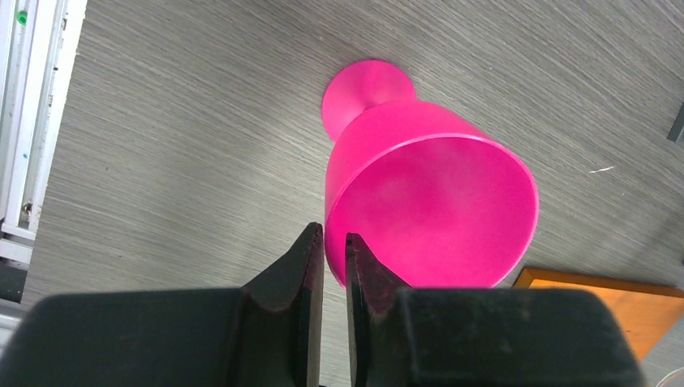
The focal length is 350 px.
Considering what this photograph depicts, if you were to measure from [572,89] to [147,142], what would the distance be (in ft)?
1.132

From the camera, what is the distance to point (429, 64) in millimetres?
266

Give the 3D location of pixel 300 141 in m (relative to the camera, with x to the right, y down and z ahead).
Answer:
(-0.033, -0.042, 0.283)

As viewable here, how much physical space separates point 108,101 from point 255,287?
0.807 ft

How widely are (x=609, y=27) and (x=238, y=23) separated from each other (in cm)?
27.9

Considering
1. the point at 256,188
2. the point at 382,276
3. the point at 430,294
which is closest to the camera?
the point at 430,294

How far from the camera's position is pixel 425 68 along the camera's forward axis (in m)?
0.267

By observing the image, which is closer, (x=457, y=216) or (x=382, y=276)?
(x=382, y=276)

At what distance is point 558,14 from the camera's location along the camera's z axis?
25.9cm

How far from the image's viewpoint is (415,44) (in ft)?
0.847

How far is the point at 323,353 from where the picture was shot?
401mm

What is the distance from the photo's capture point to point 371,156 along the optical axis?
118 mm

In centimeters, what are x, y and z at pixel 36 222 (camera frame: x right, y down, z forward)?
(-26.8, 2.6, 30.5)

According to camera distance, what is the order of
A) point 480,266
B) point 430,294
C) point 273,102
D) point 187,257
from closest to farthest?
point 430,294
point 480,266
point 273,102
point 187,257

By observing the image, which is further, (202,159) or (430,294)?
(202,159)

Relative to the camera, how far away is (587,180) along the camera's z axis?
1.078ft

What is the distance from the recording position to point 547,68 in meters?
0.276

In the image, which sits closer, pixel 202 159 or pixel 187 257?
pixel 202 159

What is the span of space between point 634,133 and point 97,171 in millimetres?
460

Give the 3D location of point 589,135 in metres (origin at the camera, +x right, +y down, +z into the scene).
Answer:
(0.219, -0.051, 0.307)

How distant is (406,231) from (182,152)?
19.6 centimetres

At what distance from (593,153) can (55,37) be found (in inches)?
17.29

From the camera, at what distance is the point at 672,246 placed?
379 mm
